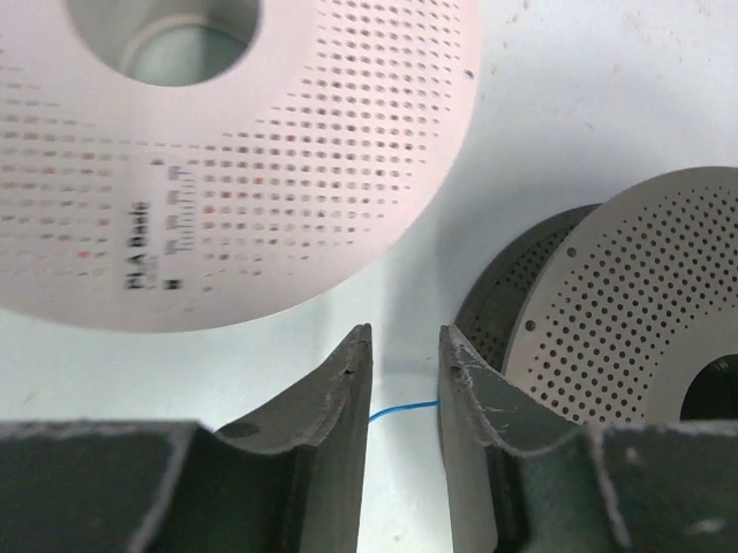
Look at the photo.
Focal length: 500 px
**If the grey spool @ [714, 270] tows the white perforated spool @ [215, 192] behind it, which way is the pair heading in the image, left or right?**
Right

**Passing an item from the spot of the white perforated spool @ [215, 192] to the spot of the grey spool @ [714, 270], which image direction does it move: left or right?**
Right

